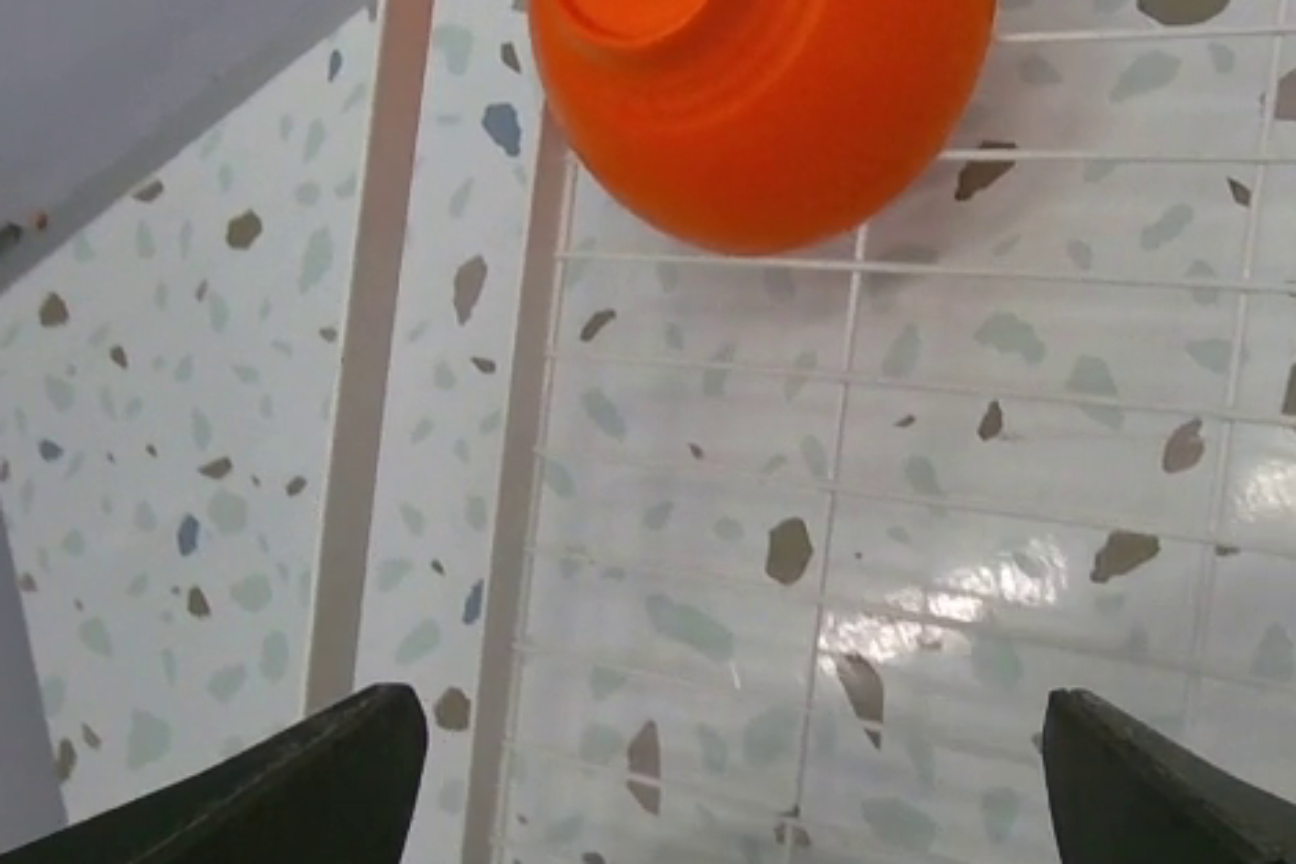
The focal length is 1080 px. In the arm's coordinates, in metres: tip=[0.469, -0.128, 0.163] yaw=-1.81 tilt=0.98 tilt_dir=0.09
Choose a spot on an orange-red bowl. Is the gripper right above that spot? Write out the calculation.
Orange-red bowl: at (763, 34)
Where the gripper would land: (998, 657)
Offset right in the picture ≈ -0.018 m
Offset up in the picture ≈ 0.122 m
Picture right, in the arm's axes = (cos(yaw), sin(yaw)) = (cos(-1.81), sin(-1.81)) = (-0.237, -0.972)
Picture up, in the arm's axes = (-sin(yaw), cos(yaw)) = (0.972, -0.237)
Move = offset right * picture right + offset up * picture up = -0.018 * (-0.237, -0.972) + 0.122 * (0.972, -0.237) = (0.123, -0.011) m
Target = tip + move = (0.469, -0.128) + (0.123, -0.011) = (0.592, -0.139) m
Distance to move = sqrt(0.123^2 + (-0.011)^2) = 0.123 m
Lined up (within 0.02 m)? 0.123 >= 0.02, so no
